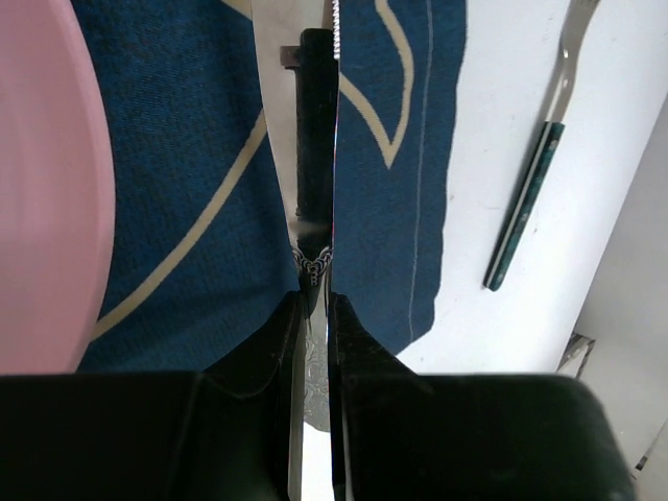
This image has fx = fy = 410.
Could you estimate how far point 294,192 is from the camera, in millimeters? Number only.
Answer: 118
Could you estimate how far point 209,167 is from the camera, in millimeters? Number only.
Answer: 119
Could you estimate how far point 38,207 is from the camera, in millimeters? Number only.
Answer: 84
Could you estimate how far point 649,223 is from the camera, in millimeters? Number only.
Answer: 473
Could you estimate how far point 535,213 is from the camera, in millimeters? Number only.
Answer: 287
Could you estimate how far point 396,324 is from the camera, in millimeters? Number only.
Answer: 226
